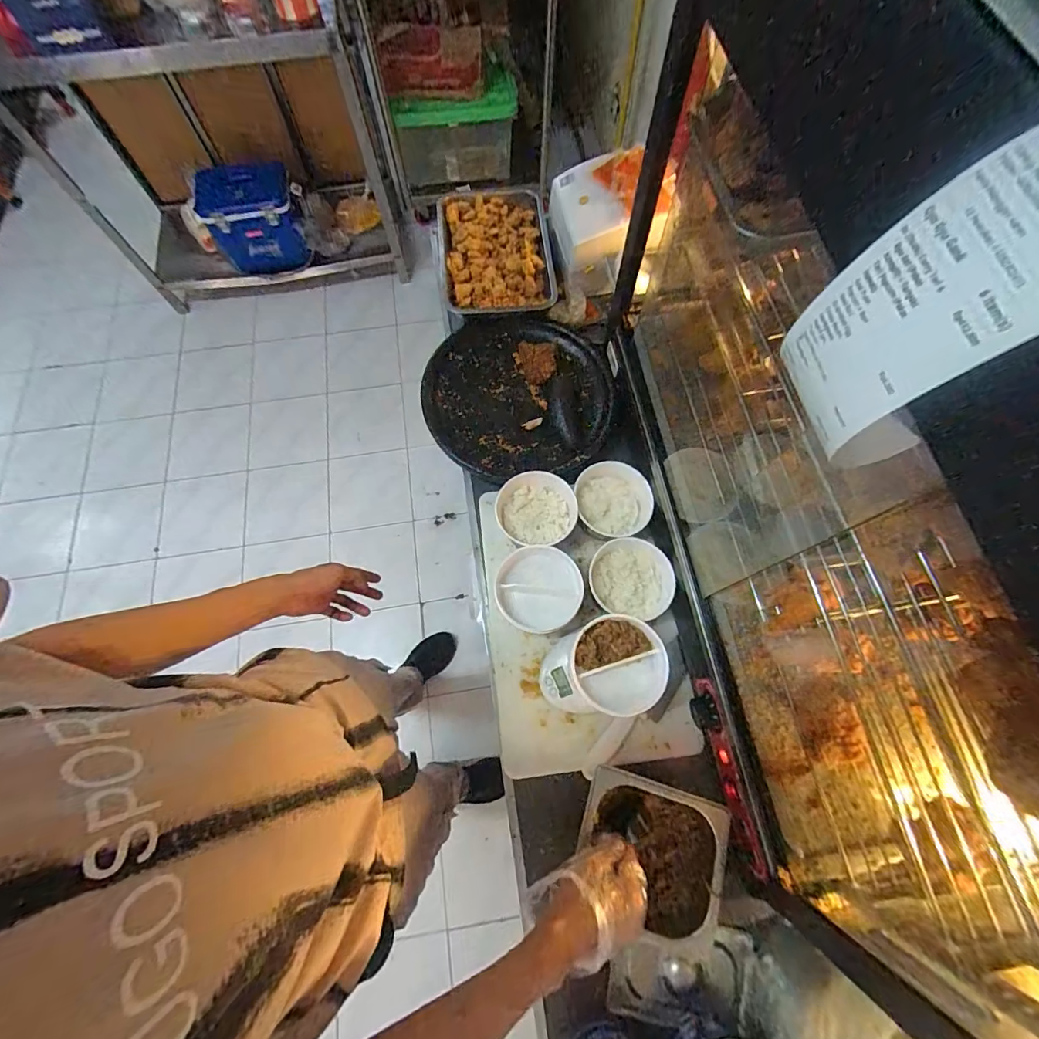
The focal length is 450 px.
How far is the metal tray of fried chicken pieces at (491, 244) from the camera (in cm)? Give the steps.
Opposite edges: (498, 190), (498, 313)
Real size ≈ 24.1 cm
Size in the image = 313 - 190 = 123 px
Depth = focal length × real size / size in the image = 450 × 24.1 / 123 = 88.2 cm
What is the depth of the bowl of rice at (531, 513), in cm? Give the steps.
Opposite edges: (494, 508), (578, 508)
Real size ≈ 13.6 cm
Size in the image = 578 - 494 = 84 px
Depth = focal length × real size / size in the image = 450 × 13.6 / 84 = 72.9 cm
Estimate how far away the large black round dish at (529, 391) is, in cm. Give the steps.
Opposite edges: (419, 398), (614, 398)
Real size ≈ 35.4 cm
Size in the image = 614 - 419 = 195 px
Depth = focal length × real size / size in the image = 450 × 35.4 / 195 = 81.7 cm
